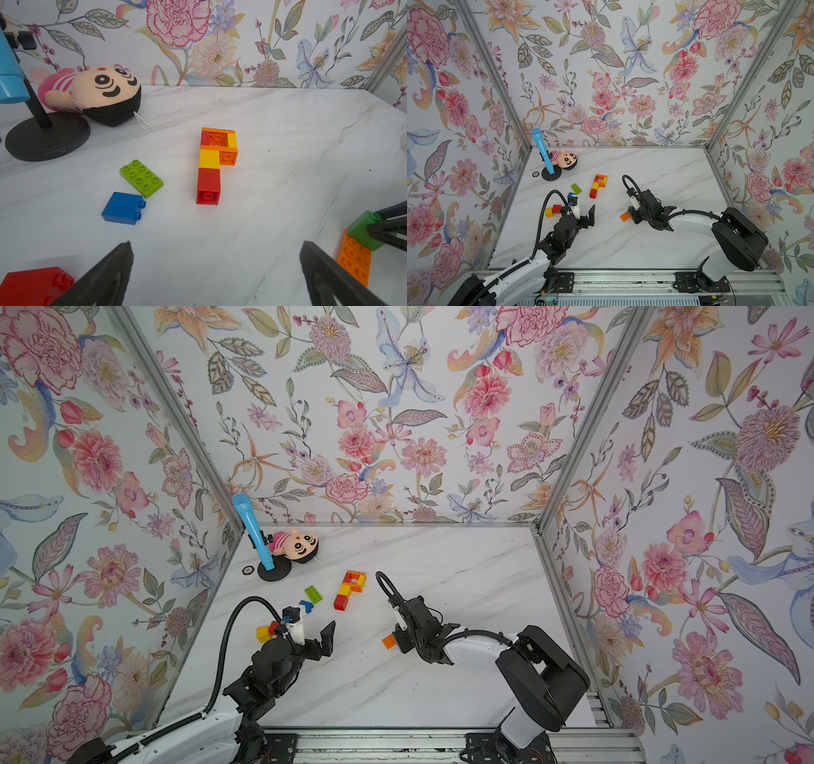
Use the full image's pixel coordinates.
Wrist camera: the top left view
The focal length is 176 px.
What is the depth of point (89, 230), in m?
0.21
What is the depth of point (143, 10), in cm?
41.8
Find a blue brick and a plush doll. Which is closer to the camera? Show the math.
Blue brick: pixel (124, 208), depth ≈ 22.0 cm
Plush doll: pixel (99, 92), depth ≈ 28.8 cm
Comparison: 22.0 < 28.8
Answer: blue brick
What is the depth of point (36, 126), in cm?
29.5
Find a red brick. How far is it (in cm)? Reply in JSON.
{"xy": [30, 288], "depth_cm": 14.8}
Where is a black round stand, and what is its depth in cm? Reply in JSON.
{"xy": [47, 136], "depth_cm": 28.6}
